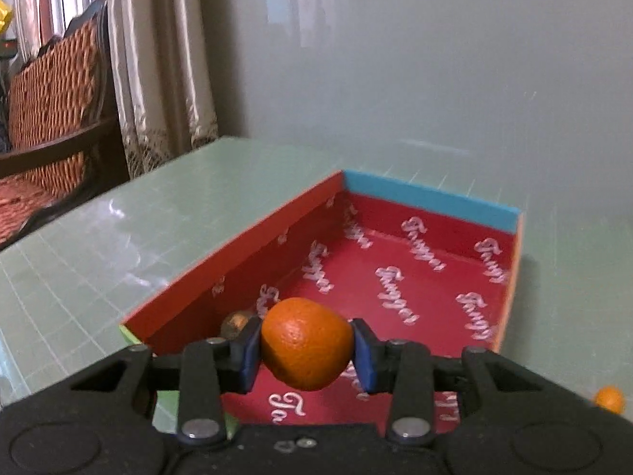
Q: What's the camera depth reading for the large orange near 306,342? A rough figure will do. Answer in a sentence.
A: Looking through the camera, the large orange near 306,342 is about 11 cm away.
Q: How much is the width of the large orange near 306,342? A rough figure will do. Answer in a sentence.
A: The physical width of the large orange near 306,342 comes out to 3 cm.
